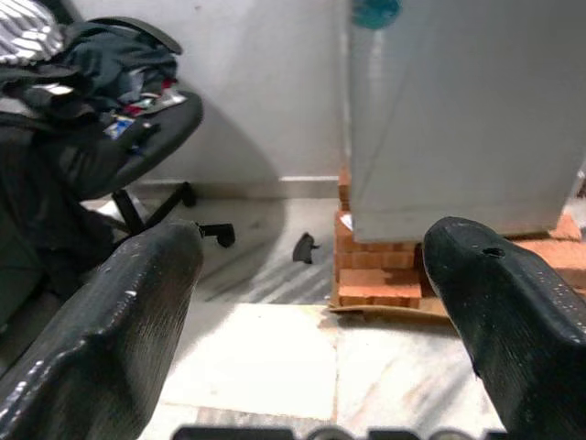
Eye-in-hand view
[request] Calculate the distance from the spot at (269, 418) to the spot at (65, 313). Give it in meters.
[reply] Best guess: 0.881 meters.
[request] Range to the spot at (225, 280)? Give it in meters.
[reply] It's about 1.159 meters away.
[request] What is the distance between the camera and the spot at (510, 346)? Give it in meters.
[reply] Estimated at 0.068 meters.
